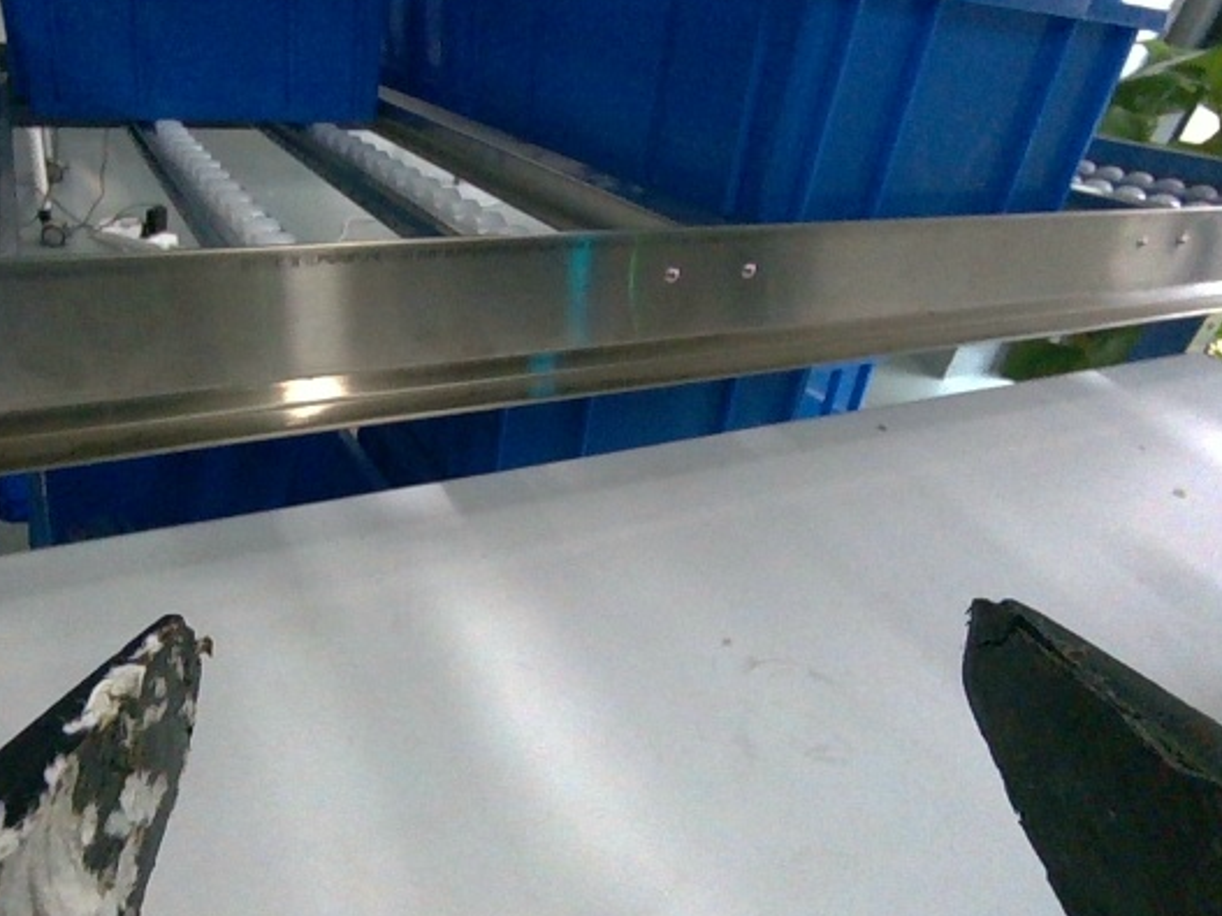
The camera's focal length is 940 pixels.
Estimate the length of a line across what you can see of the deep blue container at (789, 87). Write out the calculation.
Actual size: about 57.1 cm
Edge pixels: (444, 60), (1101, 112)
Size in the image = sqrt((1101 - 444)^2 + (112 - 60)^2) = 659 px
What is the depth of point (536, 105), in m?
0.815
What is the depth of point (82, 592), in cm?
47.1
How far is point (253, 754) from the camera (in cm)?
41.0
